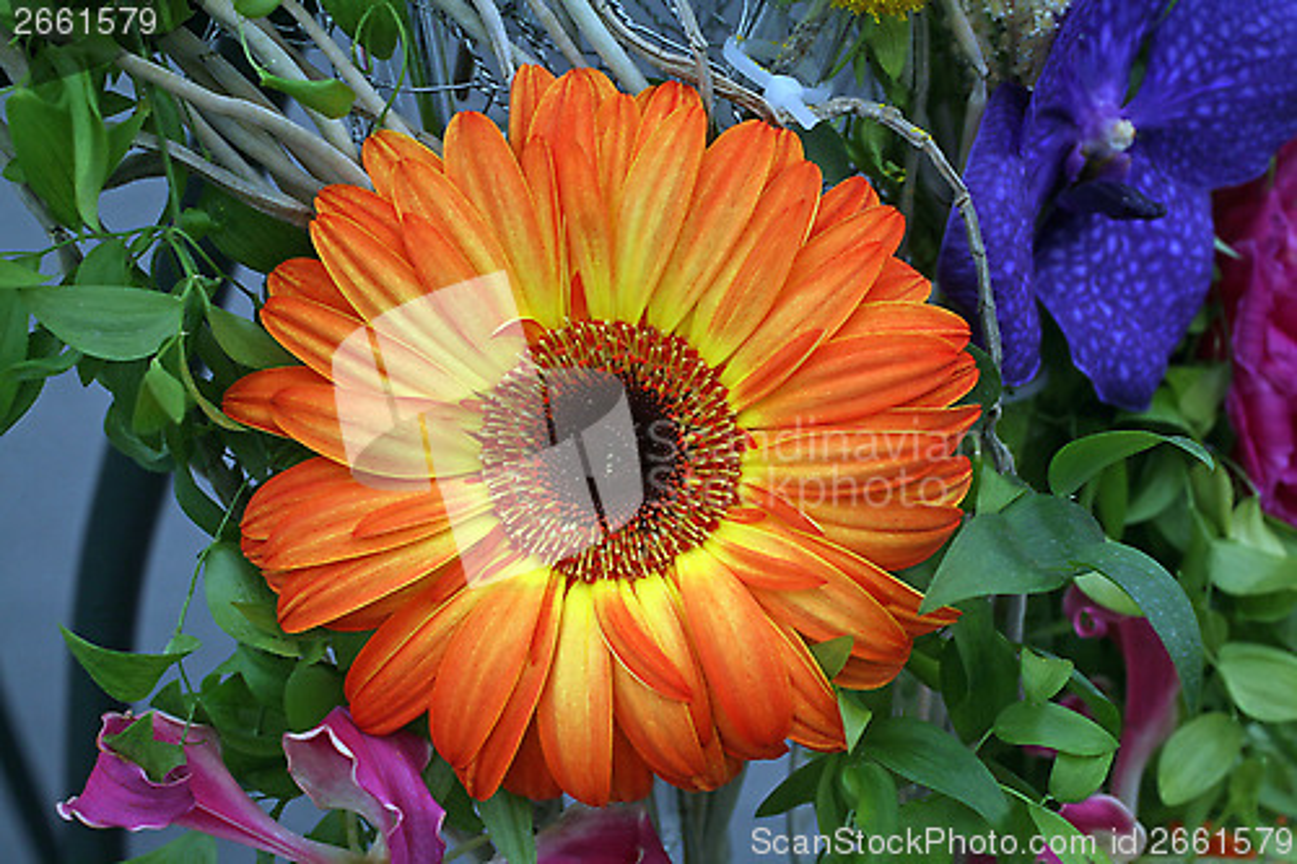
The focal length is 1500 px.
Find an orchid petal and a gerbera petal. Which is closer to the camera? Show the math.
Orchid petal: pixel (1127, 286), depth ≈ 25.3 cm
Gerbera petal: pixel (579, 704), depth ≈ 19.0 cm
Comparison: 19.0 < 25.3
Closer: gerbera petal
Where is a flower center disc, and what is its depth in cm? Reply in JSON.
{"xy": [610, 450], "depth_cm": 21.3}
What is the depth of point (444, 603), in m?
0.195
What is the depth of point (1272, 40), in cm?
25.3
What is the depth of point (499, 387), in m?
0.204
